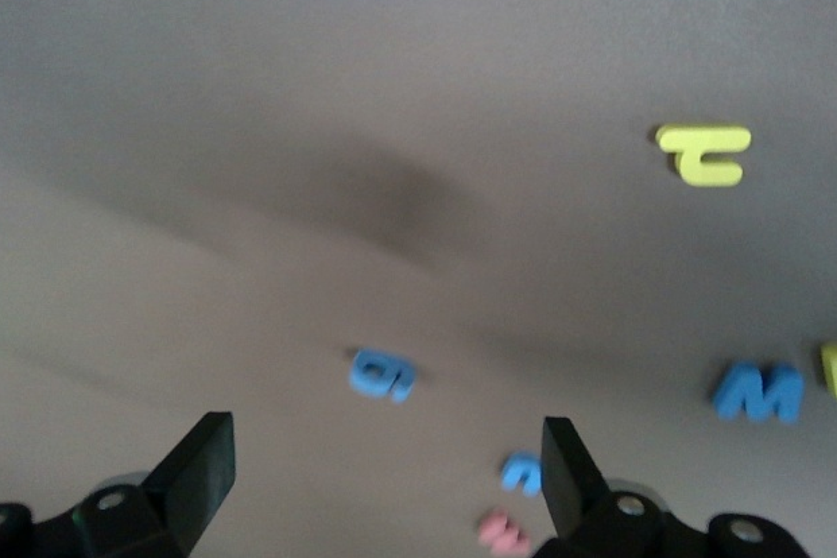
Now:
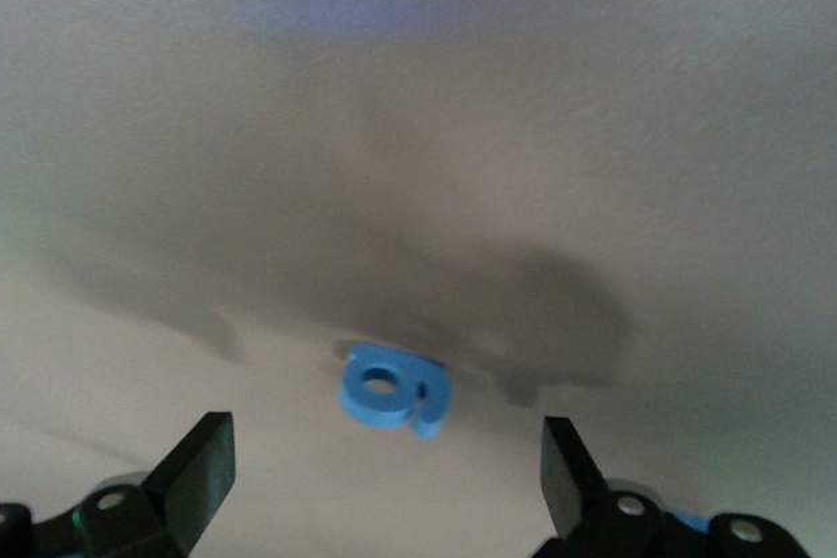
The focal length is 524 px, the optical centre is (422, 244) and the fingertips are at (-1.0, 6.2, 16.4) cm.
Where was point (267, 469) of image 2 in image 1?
[272, 433]
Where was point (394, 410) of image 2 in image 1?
[380, 386]
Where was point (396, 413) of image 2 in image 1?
[382, 388]
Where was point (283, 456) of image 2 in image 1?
[290, 421]
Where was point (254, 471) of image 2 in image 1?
[260, 435]
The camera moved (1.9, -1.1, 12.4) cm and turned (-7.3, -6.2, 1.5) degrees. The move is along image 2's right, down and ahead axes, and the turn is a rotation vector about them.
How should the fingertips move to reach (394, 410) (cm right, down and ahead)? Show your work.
In image 1: (380, 386)
Lens distortion: small
With the camera's turn undone = (380, 386) rotated by (7.3, 6.2, -1.5) degrees = (440, 316)
Parallax in y = 316 - 410 = -94 px
Pixels from centre = 316 - 244 = 72 px
Depth = (focal length * move down - pixels from centre * move ahead) / parallax = (524 * (-1.1) - 72 * 12.4) / (-94) = (-576.4 - 892.8) / (-94) = -1469.2 / (-94) = 15.6 cm
Right of the camera = (x - centre x) * depth / focal length = (394 - 422) * 15.6 / 524 = -0.8 cm
Down from the camera = (y - centre y) * depth / focal length = (410 - 244) * 15.6 / 524 = 4.9 cm
From the fingertips = (right, down, depth) - fingertips = (-0.8, 4.9, 15.6) - (-1.0, 6.2, 16.4) = (0.2, -1.3, -0.8) cm
If I closed now, would that point be between the fingertips? maybe
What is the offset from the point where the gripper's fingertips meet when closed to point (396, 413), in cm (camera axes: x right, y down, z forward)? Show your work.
In image 1: (382, 388)
Lens distortion: small
With the camera's turn undone = (382, 388) rotated by (7.3, 6.2, -1.5) degrees = (442, 318)
Parallax in y = 318 - 413 = -95 px
Pixels from centre = 318 - 244 = 74 px
Depth = (focal length * move down - pixels from centre * move ahead) / parallax = (524 * (-1.1) - 74 * 12.4) / (-95) = (-576.4 - 917.6) / (-95) = -1494 / (-95) = 15.7 cm
Right of the camera = (x - centre x) * depth / focal length = (396 - 422) * 15.7 / 524 = -0.8 cm
Down from the camera = (y - centre y) * depth / focal length = (413 - 244) * 15.7 / 524 = 5.1 cm
From the fingertips = (right, down, depth) - fingertips = (-0.8, 5.1, 15.7) - (-1.0, 6.2, 16.4) = (0.2, -1.1, -0.7) cm
If I closed now, would that point be between the fingertips? maybe
